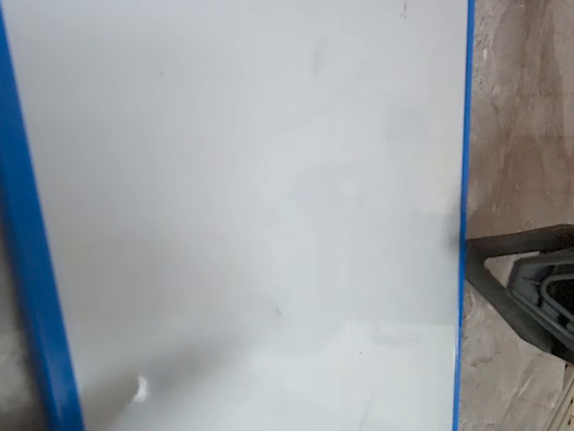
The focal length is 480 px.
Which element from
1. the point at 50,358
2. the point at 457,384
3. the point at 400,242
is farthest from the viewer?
the point at 457,384

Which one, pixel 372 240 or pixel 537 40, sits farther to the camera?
pixel 537 40

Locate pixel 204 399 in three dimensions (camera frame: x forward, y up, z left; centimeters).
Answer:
(11.6, -4.3, 2.1)

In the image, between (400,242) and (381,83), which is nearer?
(381,83)

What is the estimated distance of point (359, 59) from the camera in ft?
0.515

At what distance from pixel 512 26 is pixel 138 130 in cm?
25.9

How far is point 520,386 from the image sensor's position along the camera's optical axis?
41.3 centimetres

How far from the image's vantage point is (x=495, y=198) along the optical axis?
29.7cm

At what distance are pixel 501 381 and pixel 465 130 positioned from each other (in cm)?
20.6

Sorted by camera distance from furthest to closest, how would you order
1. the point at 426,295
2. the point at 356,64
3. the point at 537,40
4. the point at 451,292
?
the point at 537,40, the point at 451,292, the point at 426,295, the point at 356,64

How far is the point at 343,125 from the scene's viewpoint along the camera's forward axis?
0.152 meters

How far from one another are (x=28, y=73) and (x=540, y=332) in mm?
251

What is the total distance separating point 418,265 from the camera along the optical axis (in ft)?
0.688

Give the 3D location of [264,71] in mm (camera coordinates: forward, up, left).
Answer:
(122, 33, 7)

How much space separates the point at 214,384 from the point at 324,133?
0.242 ft

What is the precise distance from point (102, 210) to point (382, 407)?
0.484ft

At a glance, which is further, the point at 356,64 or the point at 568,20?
the point at 568,20

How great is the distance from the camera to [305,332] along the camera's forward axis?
147 millimetres

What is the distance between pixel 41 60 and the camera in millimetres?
79

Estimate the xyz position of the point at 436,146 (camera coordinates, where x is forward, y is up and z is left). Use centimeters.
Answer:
(21.4, 2.6, -6.2)

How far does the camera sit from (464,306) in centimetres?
27.3

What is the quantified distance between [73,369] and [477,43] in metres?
0.230

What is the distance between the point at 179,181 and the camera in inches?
4.08
